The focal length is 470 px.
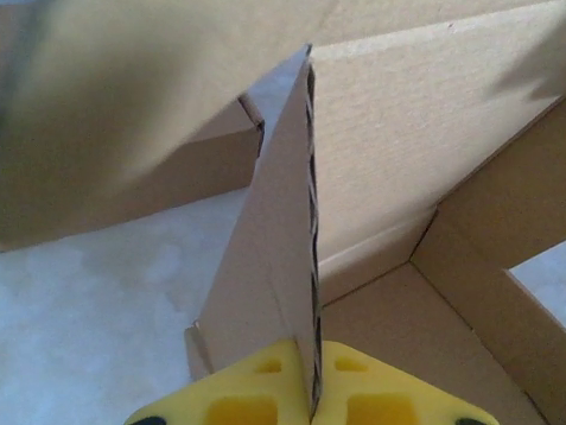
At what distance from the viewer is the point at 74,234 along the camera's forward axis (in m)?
0.27

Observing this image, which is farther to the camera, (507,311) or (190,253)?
(190,253)

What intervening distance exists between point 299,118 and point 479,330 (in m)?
0.22

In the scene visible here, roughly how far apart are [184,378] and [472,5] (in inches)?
8.04

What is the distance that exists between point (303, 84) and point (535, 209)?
0.522 ft

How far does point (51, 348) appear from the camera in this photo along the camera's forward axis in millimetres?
228

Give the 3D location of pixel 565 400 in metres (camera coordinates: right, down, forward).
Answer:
(0.140, 0.093, 0.225)

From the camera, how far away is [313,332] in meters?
0.08

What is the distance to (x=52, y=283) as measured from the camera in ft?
0.81

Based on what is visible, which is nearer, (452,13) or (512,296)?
(452,13)

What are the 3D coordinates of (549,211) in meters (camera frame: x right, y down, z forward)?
(0.112, 0.000, 0.190)

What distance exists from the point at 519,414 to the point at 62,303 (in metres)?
0.24

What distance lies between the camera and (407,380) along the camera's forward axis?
75mm

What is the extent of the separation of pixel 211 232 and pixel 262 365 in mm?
204

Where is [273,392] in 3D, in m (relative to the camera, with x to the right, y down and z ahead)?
(-0.001, 0.028, 0.073)

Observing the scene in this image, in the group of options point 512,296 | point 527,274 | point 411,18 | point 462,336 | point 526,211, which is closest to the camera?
point 411,18

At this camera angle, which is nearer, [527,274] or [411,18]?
[411,18]

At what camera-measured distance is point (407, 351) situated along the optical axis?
9.72 inches

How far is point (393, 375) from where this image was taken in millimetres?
77

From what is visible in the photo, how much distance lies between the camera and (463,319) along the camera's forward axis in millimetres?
261

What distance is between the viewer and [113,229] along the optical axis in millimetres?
272

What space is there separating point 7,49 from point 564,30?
28.7cm

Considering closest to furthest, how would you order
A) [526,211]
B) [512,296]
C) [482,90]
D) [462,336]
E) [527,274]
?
[482,90]
[526,211]
[512,296]
[462,336]
[527,274]
